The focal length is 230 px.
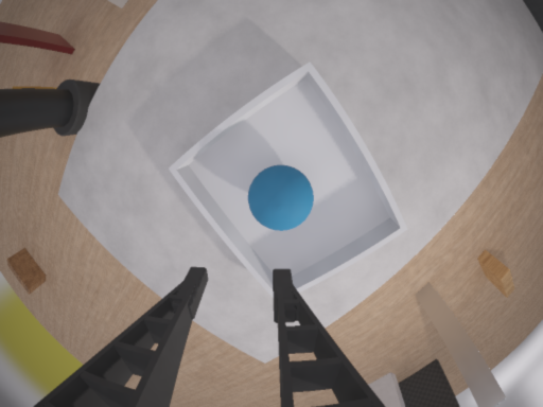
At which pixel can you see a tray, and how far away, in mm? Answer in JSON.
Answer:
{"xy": [310, 148], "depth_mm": 252}

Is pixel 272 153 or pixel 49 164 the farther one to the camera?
pixel 49 164

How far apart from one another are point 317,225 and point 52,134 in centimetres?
201.1

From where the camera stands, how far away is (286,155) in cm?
25.6

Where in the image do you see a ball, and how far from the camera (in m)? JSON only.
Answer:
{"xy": [280, 197], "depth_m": 0.203}

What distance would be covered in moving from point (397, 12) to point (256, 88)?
0.686 feet

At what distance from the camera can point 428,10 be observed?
0.18 meters

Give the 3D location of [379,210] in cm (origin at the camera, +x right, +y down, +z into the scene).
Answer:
(13.2, 0.8, 26.7)

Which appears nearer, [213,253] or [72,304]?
[213,253]

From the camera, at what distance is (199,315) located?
0.35 metres

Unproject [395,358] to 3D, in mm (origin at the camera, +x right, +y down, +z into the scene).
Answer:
(1111, 1397, 1573)

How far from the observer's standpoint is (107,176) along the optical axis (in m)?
0.28

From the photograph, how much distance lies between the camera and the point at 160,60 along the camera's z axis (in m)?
0.23

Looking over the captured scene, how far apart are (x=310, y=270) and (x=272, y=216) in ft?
0.39

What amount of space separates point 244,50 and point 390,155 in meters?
0.21

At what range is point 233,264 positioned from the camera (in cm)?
30.8

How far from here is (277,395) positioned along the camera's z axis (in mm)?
1842

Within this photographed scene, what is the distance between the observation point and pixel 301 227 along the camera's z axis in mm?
281

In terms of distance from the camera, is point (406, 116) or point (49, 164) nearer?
point (406, 116)
